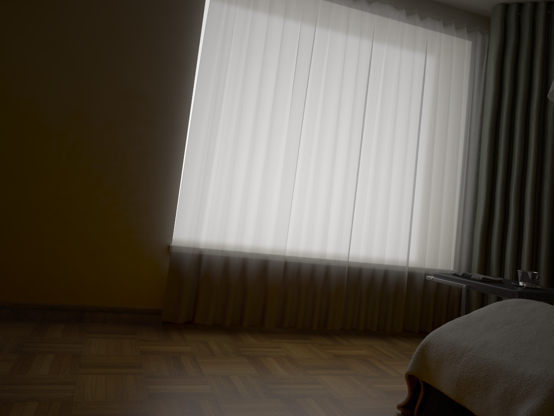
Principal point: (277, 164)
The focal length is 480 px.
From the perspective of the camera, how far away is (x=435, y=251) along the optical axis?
339 centimetres

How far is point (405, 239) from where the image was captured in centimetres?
332

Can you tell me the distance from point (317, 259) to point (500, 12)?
2.26 m

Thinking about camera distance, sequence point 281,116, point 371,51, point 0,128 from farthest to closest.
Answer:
point 371,51, point 281,116, point 0,128

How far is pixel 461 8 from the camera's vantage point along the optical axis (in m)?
3.70

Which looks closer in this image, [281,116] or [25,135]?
[25,135]

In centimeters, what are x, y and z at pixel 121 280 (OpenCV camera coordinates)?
(-90, 67, 279)

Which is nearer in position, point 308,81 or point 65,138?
point 65,138

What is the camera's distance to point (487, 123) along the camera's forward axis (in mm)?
3501

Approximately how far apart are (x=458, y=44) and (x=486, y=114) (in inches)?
22.3

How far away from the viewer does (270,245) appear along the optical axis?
119 inches

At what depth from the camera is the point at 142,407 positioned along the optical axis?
1718 millimetres

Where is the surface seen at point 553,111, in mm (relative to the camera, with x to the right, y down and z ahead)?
(1917, -372, 3316)

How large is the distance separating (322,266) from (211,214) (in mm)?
794

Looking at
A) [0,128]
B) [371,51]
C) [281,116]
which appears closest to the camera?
[0,128]

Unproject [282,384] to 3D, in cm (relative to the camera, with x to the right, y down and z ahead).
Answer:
(3, 97, 212)

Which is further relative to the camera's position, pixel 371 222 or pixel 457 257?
pixel 457 257

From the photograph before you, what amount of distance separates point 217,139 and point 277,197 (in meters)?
0.53

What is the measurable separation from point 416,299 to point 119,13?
106 inches

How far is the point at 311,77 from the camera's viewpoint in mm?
3171

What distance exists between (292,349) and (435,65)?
7.30 feet

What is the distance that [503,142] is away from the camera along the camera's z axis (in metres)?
3.43

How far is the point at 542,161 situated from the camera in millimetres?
3345
